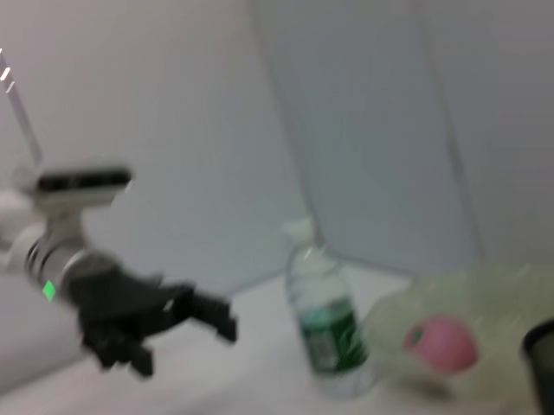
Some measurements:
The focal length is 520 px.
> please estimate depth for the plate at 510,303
Its depth is about 21.5in.
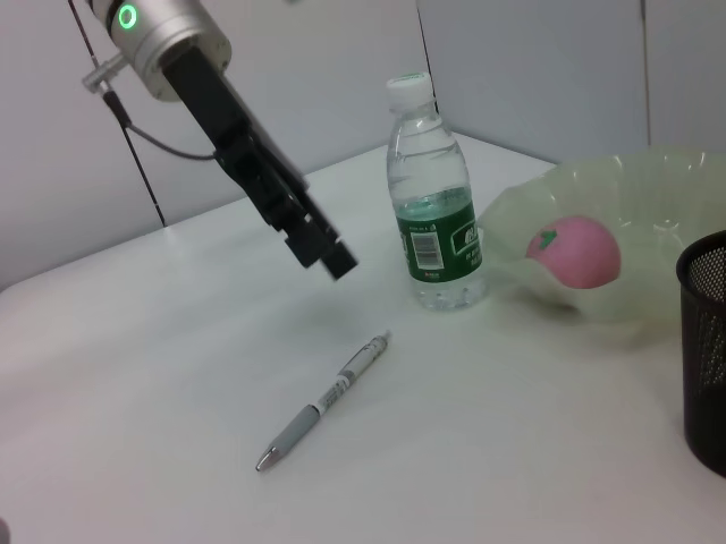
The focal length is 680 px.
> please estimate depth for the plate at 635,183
Its depth is about 22.5in.
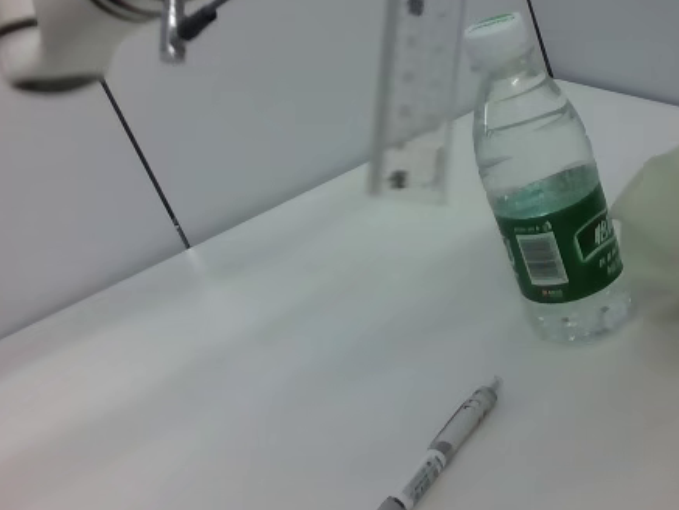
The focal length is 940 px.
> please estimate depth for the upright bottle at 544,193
Its depth is about 18.5in.
